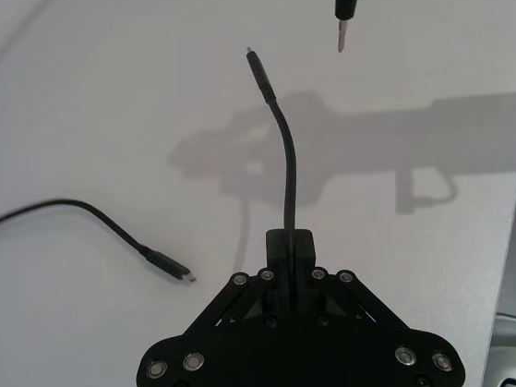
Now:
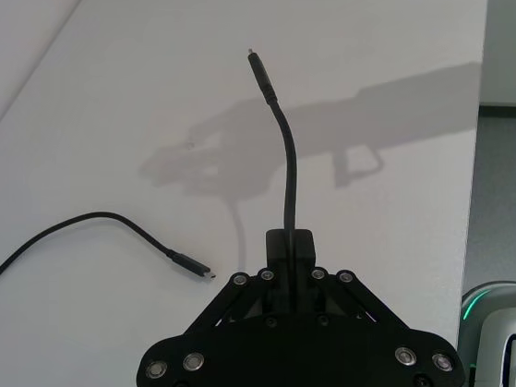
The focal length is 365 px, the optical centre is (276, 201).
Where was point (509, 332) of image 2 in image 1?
[503, 376]
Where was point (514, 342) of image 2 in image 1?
[508, 386]
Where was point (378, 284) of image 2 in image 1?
hidden
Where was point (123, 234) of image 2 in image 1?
[91, 230]
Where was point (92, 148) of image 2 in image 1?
[74, 122]
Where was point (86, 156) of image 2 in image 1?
[65, 131]
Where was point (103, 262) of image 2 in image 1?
[63, 261]
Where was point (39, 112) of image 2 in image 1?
[22, 72]
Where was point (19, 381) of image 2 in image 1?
out of view
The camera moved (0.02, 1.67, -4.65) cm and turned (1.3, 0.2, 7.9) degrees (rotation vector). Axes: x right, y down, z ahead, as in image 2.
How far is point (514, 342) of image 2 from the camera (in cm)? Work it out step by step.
Same point in image 1: (508, 386)
Lens distortion: small
Corrected for the turn = (508, 386) rotated by (-1.3, -0.2, -7.9) degrees = (533, 362)
Parallax in y = 362 - 342 = 20 px
Pixels from centre = 362 - 201 = 161 px
Depth = (focal length * move down - pixels from centre * move ahead) / parallax = (365 * 1.67 - 161 * (-4.65)) / 20 = (609.55 - (-748.65)) / 20 = 1358.2 / 20 = 67.9 cm
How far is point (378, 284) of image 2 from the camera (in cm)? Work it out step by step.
Same point in image 1: hidden, so can't triangulate
Depth ≈ 25.7 cm
